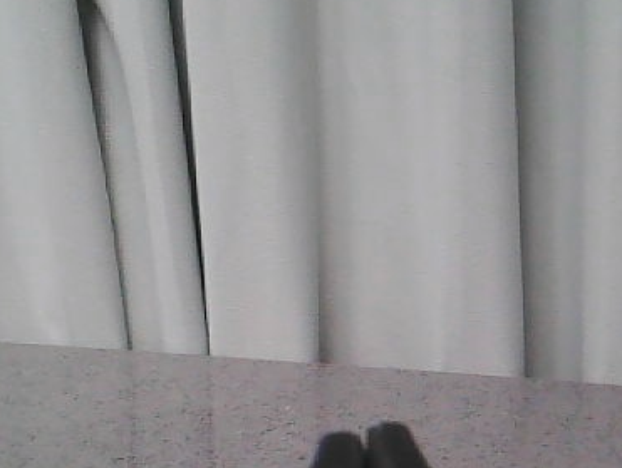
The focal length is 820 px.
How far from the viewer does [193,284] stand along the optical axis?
700 millimetres

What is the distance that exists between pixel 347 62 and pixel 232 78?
0.091m

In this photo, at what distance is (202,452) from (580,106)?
1.186ft

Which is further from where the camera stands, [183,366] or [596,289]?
[183,366]

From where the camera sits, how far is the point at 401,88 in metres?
0.635

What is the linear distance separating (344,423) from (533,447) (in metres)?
0.128

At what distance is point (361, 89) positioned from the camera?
25.69 inches

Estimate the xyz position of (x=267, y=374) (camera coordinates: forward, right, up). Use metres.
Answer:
(0.653, -0.035, -0.112)

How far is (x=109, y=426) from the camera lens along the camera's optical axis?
569 millimetres

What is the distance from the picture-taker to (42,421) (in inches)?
22.91

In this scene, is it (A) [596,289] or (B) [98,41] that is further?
(B) [98,41]

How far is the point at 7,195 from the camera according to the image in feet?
2.430

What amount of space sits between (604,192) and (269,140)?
0.850 ft

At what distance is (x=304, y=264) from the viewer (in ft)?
2.207

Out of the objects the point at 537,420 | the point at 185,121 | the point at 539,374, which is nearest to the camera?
the point at 537,420

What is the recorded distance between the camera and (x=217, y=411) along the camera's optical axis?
0.587 meters

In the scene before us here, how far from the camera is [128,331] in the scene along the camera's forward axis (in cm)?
73.3

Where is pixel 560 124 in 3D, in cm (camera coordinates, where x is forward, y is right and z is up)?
(60.5, 18.6, 8.1)

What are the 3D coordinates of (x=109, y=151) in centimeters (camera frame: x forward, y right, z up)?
(70.9, -16.8, 6.9)

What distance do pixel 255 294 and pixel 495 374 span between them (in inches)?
8.09

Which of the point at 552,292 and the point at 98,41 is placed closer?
the point at 552,292

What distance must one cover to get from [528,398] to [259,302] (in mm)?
231

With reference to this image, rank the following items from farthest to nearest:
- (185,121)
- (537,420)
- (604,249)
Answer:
1. (185,121)
2. (604,249)
3. (537,420)
